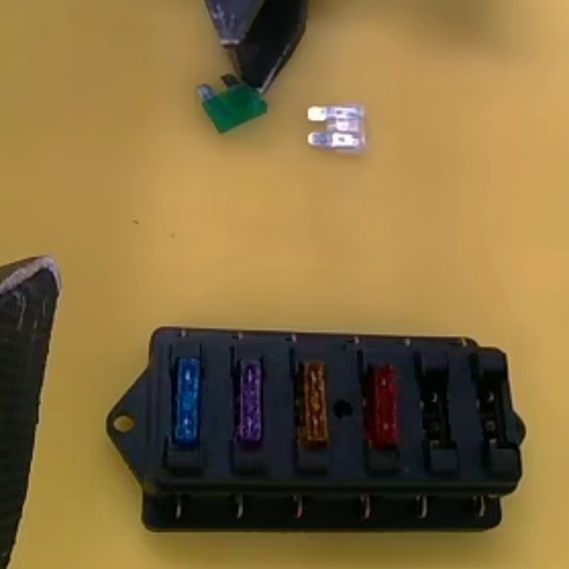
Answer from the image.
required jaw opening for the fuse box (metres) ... 0.047
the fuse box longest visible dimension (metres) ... 0.102
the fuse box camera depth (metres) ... 0.189
